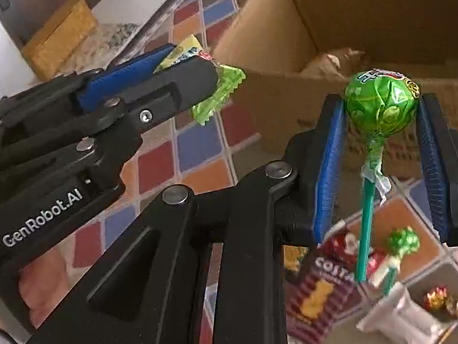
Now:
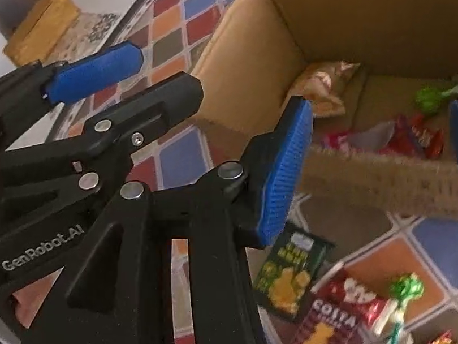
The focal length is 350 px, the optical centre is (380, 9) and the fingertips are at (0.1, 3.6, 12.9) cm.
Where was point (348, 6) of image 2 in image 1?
out of view
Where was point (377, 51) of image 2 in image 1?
[380, 39]
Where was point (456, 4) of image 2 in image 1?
out of view
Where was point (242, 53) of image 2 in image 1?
[258, 40]
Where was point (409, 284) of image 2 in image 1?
[406, 235]
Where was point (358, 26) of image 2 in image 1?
[363, 13]
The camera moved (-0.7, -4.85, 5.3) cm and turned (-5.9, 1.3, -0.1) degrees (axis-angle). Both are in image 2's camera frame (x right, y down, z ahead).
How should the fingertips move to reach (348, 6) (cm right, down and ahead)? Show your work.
In image 1: out of view, so can't triangulate
Depth ≈ 29.4 cm
Right of the camera = (x − centre x) × depth / focal length = (348 − 380) × 29.4 / 350 = -2.7 cm
Down from the camera = (y − centre y) × depth / focal length = (6 − 9) × 29.4 / 350 = -0.3 cm
From the fingertips = (right, down, depth) − fingertips = (-2.7, -0.3, 29.4) − (0.1, 3.6, 12.9) = (-2.8, -3.9, 16.5) cm
Between the fingers? no
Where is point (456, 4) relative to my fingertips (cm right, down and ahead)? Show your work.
In image 1: out of view, so can't triangulate
Depth ≈ 26.4 cm
Right of the camera = (x − centre x) × depth / focal length = (456 − 380) × 26.4 / 350 = 5.7 cm
Down from the camera = (y − centre y) × depth / focal length = (4 − 9) × 26.4 / 350 = -0.4 cm
From the fingertips = (right, down, depth) − fingertips = (5.7, -0.4, 26.4) − (0.1, 3.6, 12.9) = (5.6, -4.0, 13.5) cm
Between the fingers? no
